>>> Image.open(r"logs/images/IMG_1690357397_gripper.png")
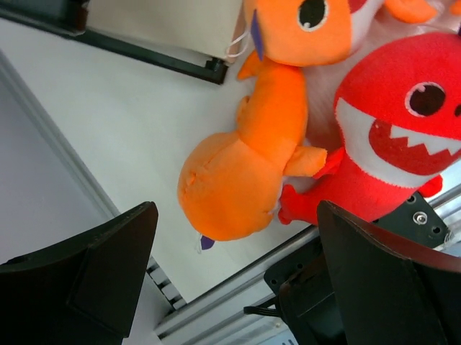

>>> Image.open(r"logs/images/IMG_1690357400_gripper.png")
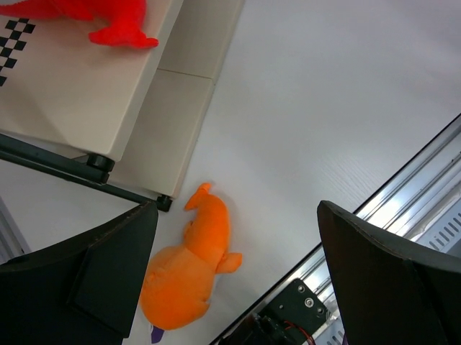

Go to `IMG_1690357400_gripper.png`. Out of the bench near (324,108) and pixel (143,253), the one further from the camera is the bench near (324,108).
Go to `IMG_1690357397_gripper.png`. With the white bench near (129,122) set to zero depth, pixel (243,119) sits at -10.8 centimeters.
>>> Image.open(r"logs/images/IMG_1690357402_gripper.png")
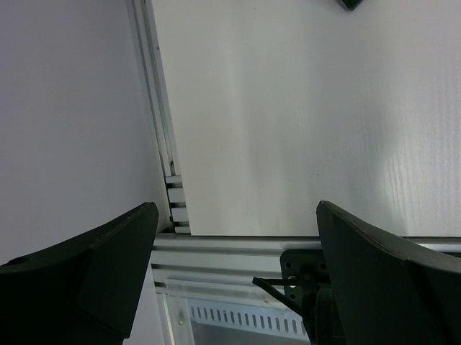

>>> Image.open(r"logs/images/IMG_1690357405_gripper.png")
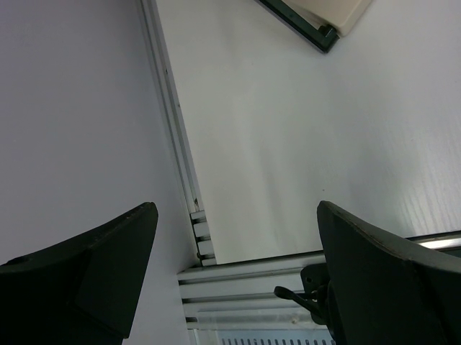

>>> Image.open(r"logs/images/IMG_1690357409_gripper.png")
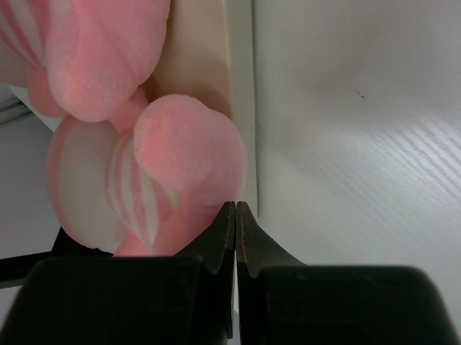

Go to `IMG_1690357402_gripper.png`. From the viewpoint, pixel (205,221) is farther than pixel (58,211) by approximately 6.4 centimeters.
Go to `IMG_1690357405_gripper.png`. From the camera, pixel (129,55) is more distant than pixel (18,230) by 20.3 centimeters.
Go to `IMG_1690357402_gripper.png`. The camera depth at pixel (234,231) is 36.4 centimeters.
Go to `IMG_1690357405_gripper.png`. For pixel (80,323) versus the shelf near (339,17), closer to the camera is pixel (80,323).
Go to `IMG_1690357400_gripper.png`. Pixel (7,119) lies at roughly 29.3 centimeters from the camera.
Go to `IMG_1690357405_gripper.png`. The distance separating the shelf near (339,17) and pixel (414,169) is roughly 18.5 centimeters.
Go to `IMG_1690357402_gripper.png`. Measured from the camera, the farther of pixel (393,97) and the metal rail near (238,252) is the metal rail near (238,252).
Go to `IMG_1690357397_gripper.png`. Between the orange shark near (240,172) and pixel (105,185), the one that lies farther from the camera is pixel (105,185).
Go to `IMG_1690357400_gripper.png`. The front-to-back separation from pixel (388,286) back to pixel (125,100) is 20.5 centimeters.
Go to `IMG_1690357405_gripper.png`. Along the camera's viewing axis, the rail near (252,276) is 39.5 centimeters out.
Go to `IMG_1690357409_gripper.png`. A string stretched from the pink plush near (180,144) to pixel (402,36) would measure 10.8 centimeters.
